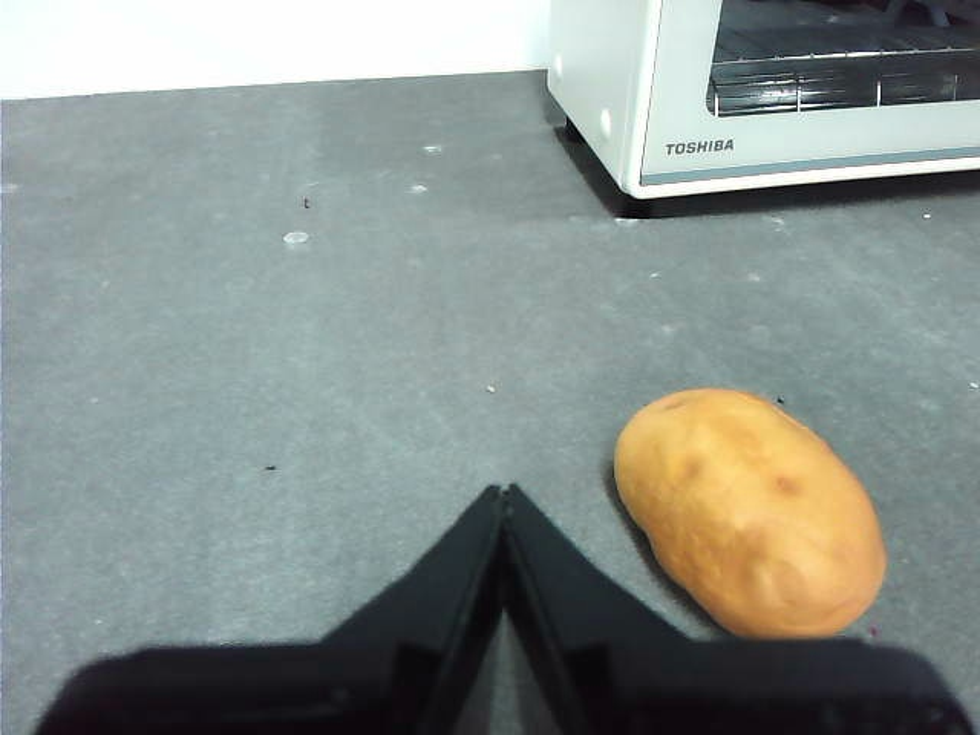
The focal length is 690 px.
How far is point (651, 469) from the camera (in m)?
0.223
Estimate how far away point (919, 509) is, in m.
0.256
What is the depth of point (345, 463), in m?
0.277
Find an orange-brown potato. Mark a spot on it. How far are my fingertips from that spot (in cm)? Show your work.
Where the fingertips would meet: pixel (507, 535), depth ≈ 12.3 cm
Orange-brown potato: pixel (751, 512), depth ≈ 19.4 cm
Ahead = object depth − fingertip depth = 19.4 − 12.3 = 7.1 cm
Right of the fingertips ≈ 6.8 cm
Down from the fingertips ≈ 1.0 cm
Straight-line distance = √(ahead² + right² + down²) = √(7.1² + 6.8² + 1.0²) = 9.9 cm
